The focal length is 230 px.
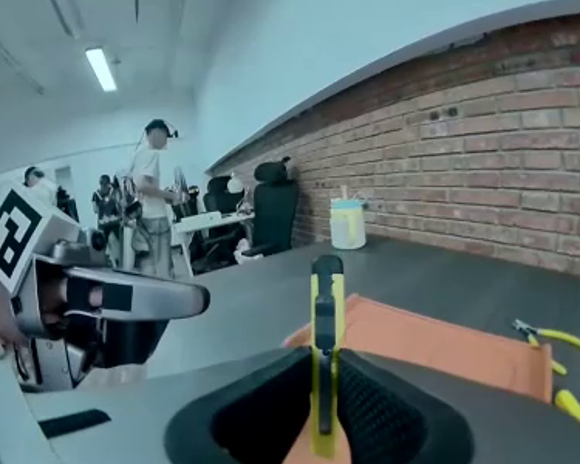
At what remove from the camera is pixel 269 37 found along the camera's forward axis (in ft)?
4.28

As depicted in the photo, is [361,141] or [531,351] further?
[361,141]

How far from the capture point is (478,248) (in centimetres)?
63.1

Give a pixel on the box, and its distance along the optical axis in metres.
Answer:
(446, 347), 0.184 metres

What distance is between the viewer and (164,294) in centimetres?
16.2

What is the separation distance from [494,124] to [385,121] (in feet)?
1.45

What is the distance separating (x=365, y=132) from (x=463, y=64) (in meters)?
0.50

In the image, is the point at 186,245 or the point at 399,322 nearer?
the point at 399,322

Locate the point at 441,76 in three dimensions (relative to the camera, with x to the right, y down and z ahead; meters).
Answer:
(0.499, -0.545, 0.615)

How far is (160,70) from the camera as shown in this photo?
3.12 m

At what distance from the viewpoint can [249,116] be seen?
70.90 inches

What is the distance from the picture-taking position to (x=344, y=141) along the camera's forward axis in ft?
3.69

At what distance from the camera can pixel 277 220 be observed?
59.54 inches

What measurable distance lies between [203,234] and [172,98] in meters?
3.28

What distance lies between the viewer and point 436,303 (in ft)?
1.19

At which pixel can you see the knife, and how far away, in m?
(325, 344), 0.106 m

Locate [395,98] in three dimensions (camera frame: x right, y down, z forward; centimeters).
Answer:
(40.5, -54.3, 80.4)

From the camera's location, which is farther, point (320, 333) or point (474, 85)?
point (474, 85)

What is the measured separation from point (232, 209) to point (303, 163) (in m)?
1.03
